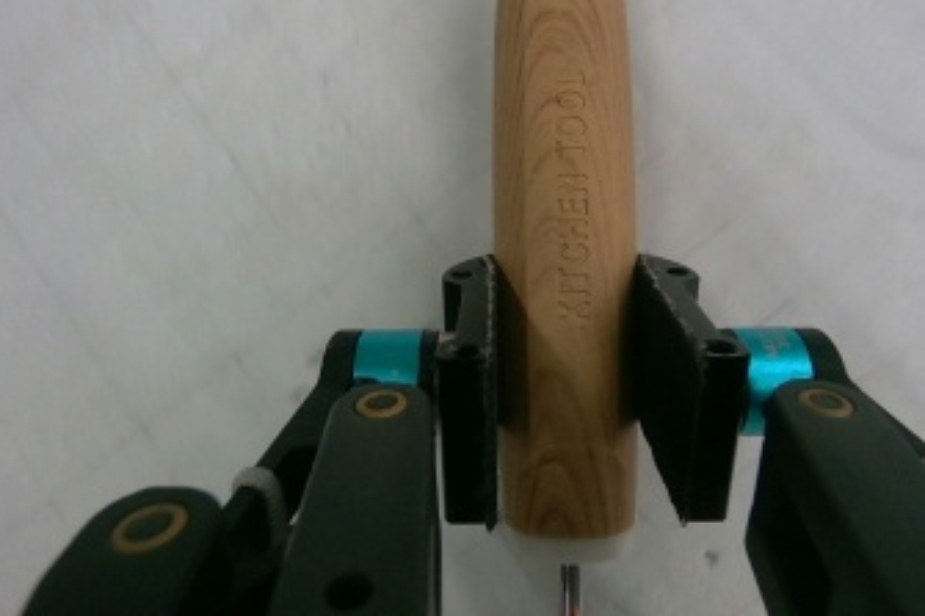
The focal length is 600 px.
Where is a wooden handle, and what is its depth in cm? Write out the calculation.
Pixel: (561, 161)
Opposite edges: (495, 247), (636, 247)
Size in pixels = 636 - 495 = 141 px
Real size ≈ 2.0 cm
Depth = focal length · real size / size in pixels = 600 · 2.0 / 141 = 8.5 cm
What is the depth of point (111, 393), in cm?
12.3
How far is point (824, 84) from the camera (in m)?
0.121
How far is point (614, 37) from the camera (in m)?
0.088
